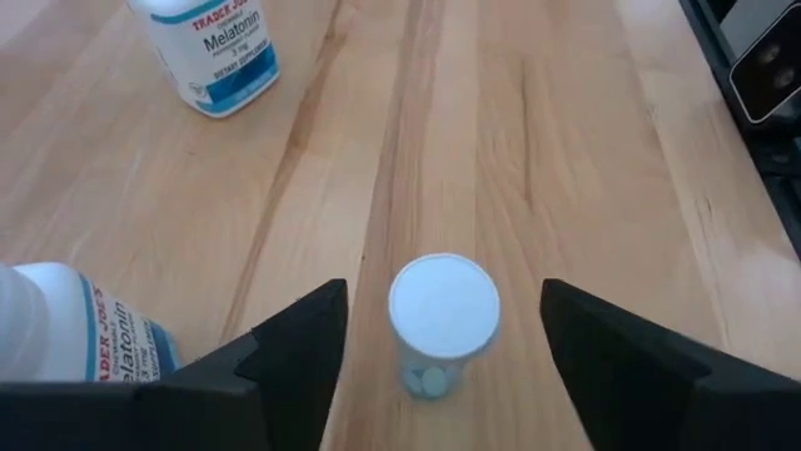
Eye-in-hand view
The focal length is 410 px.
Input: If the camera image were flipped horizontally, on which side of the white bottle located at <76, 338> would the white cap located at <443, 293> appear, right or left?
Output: left
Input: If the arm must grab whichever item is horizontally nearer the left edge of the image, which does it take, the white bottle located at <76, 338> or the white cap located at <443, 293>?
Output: the white bottle
